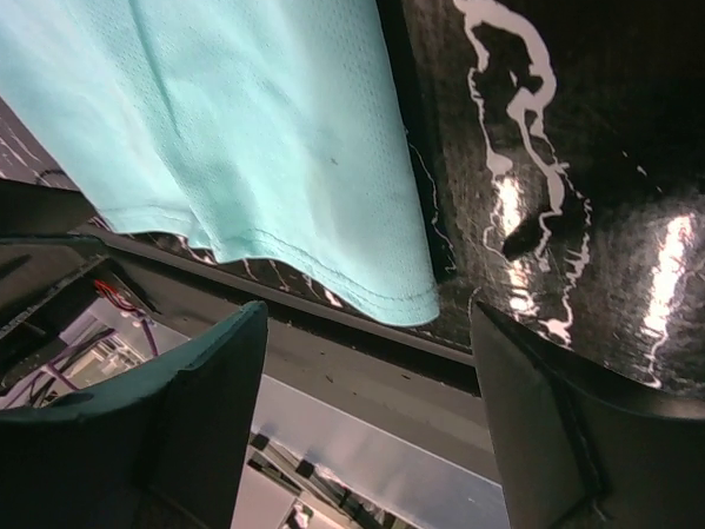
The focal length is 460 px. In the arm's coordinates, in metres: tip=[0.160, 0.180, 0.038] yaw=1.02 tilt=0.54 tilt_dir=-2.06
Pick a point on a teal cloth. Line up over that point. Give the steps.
Teal cloth: at (215, 99)
Where the gripper would land: (386, 284)
Error right in the image: about -0.071 m
Error up in the image: about 0.041 m
Image right, in the arm's axes = (cos(yaw), sin(yaw)) = (cos(1.02), sin(1.02)) = (0.523, 0.852)
Image up, in the arm's axes = (-sin(yaw), cos(yaw)) = (-0.852, 0.523)
Move = error right * image right + error up * image up = -0.071 * (0.523, 0.852) + 0.041 * (-0.852, 0.523) = (-0.072, -0.039) m
Target = tip + move = (0.160, 0.180) + (-0.072, -0.039) = (0.088, 0.141) m
Length of the move = sqrt((-0.072)^2 + (-0.039)^2) = 0.082 m
Already lined up (within 0.02 m)? 0.082 >= 0.02, so no
